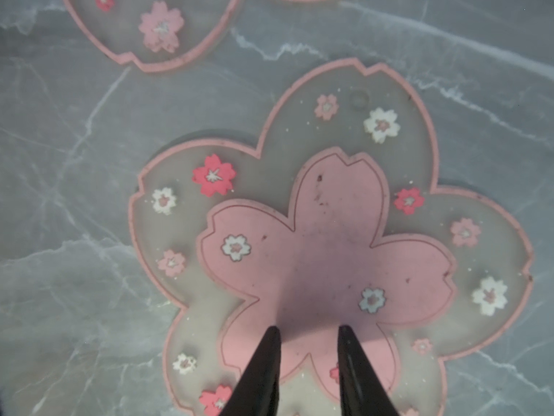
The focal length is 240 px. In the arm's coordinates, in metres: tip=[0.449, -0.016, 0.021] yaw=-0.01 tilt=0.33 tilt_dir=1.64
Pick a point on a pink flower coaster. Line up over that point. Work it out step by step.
Pink flower coaster: at (308, 250)
Going straight down, the gripper lands at: (311, 327)
Gap right in the image ≈ -0.002 m
Gap up in the image ≈ 0.031 m
Image right, in the arm's axes = (cos(yaw), sin(yaw)) = (cos(-0.01), sin(-0.01)) = (1.000, -0.010)
Image up, in the arm's axes = (-sin(yaw), cos(yaw)) = (0.010, 1.000)
Move = gap right · image right + gap up · image up = -0.002 · (1.000, -0.010) + 0.031 · (0.010, 1.000) = (-0.002, 0.031) m
Target = tip + move = (0.449, -0.016) + (-0.002, 0.031) = (0.447, 0.015) m
Length of the move = √((-0.002)² + 0.031²) = 0.031 m
Lined up already (within 0.02 m)? 0.031 ≥ 0.02, so no
